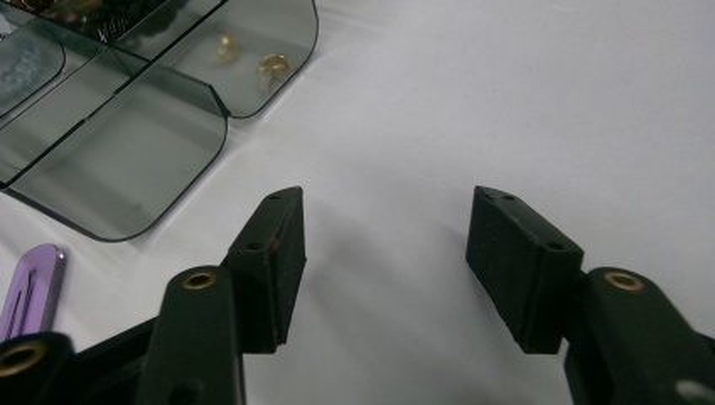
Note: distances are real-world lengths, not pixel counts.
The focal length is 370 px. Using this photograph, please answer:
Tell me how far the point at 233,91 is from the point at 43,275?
0.089 metres

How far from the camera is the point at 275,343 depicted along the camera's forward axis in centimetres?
7.1

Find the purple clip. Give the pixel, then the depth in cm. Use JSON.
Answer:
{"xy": [31, 292], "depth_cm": 11.8}

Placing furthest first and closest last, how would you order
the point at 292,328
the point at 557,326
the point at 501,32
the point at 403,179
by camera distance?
the point at 501,32, the point at 403,179, the point at 292,328, the point at 557,326

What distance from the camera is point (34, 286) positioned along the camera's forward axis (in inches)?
4.70

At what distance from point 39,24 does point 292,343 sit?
7.63 inches

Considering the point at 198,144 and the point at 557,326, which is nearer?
the point at 557,326

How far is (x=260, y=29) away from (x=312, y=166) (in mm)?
90

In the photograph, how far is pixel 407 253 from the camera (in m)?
0.112

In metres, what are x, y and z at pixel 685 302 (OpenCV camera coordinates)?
(0.085, 0.026, 0.095)

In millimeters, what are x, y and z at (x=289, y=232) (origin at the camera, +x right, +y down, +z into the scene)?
(-15, 7, 81)

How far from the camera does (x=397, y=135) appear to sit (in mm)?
136

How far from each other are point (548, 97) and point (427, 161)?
5.3cm

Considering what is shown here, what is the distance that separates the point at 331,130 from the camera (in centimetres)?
14.2

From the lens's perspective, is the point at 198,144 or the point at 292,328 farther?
the point at 198,144

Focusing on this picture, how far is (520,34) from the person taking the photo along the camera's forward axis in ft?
0.509

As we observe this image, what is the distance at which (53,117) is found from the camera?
0.168 meters

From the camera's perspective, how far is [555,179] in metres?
0.118
